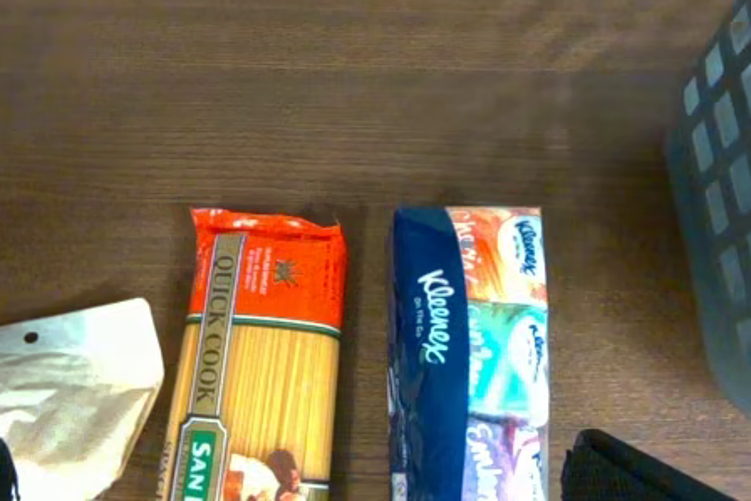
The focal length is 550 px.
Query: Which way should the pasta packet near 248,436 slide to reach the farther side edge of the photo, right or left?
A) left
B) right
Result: B) right
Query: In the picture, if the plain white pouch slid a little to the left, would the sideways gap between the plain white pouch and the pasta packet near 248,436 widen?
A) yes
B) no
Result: A) yes
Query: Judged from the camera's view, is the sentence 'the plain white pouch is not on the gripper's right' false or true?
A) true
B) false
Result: A) true
